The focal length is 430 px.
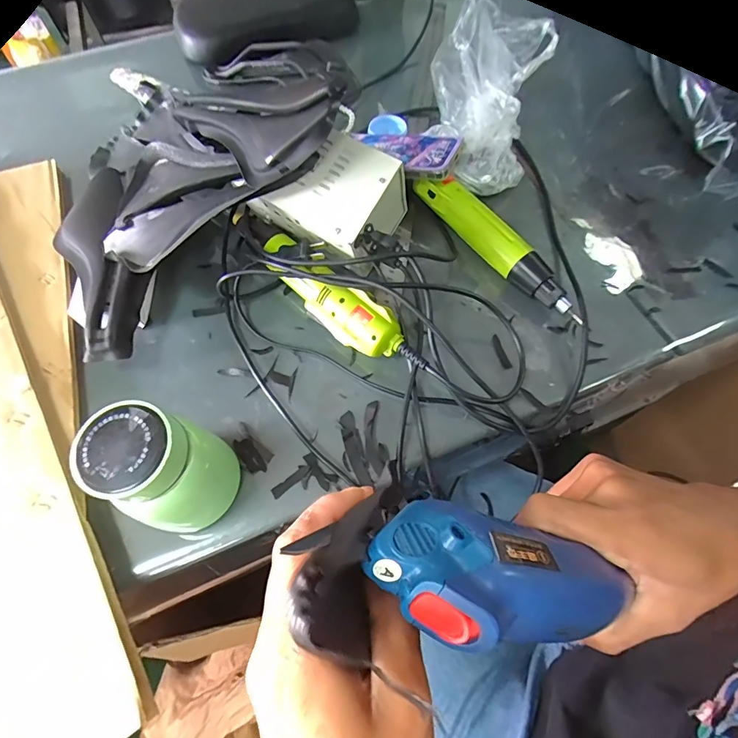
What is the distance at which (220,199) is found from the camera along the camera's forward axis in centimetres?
40.8

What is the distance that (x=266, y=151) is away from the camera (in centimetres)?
38.1

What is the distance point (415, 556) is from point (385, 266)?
0.356 m

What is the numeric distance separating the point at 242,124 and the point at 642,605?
0.469 metres

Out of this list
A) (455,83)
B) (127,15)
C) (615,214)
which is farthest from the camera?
(127,15)

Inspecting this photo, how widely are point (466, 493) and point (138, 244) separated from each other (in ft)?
1.474

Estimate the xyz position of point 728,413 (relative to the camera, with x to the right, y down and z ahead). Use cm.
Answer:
(57.6, 7.1, 67.7)

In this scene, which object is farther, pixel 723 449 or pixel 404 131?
pixel 723 449

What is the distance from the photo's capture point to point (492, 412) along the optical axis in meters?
0.397

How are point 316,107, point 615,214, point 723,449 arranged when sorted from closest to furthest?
point 316,107
point 615,214
point 723,449

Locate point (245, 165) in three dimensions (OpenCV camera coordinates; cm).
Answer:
(-11.6, -19.2, 40.8)

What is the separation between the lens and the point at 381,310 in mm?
405

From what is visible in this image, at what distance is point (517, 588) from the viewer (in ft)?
0.521

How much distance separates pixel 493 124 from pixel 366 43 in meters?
0.418

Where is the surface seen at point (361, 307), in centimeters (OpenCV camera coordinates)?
(-0.7, -5.8, 40.7)

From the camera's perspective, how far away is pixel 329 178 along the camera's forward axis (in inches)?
15.87

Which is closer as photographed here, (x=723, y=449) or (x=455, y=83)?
(x=455, y=83)

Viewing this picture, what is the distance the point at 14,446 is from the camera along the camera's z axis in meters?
0.377

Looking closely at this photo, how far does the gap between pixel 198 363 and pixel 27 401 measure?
14.5 cm

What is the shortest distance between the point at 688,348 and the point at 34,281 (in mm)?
702

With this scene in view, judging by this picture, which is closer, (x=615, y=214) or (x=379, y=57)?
(x=615, y=214)

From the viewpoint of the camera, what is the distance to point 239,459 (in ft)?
1.271

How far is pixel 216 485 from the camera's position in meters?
0.349
